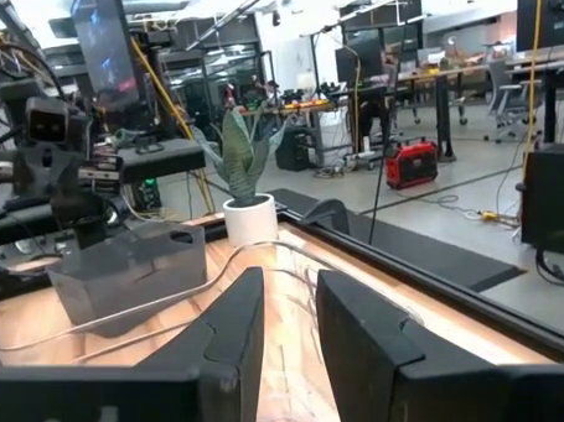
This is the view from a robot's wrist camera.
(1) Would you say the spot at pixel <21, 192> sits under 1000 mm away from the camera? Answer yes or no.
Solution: Yes.
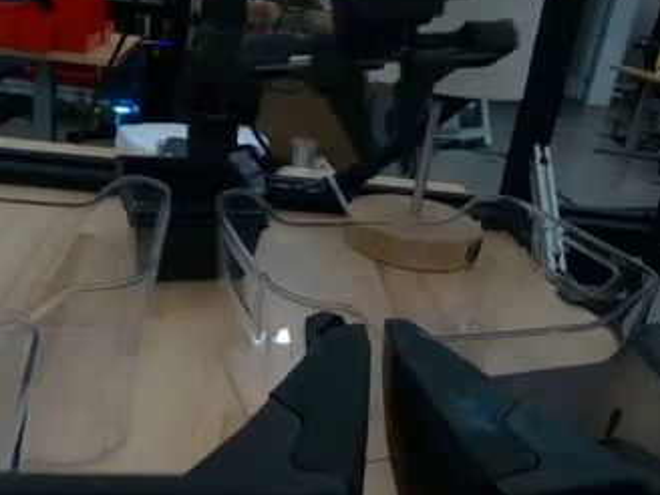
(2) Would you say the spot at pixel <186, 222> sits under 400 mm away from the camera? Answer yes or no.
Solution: No.
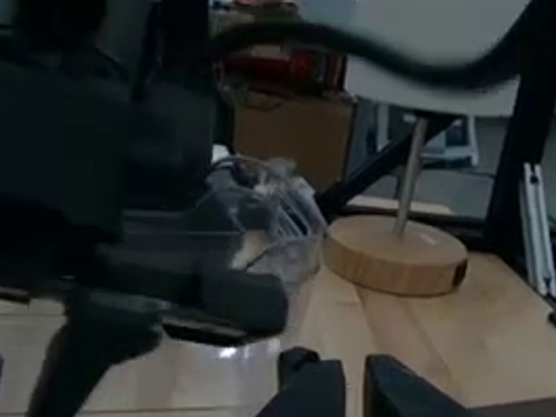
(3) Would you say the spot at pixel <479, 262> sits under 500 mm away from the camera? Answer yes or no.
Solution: No.
